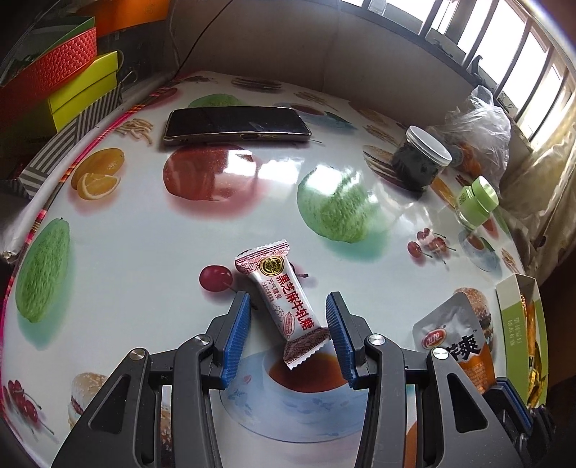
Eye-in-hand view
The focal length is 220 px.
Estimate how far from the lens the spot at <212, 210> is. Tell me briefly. 15.6 cm.
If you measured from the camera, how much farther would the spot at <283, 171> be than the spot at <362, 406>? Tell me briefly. Estimated 9.2 cm.
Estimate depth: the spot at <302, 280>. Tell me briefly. Estimated at 14.4 cm.
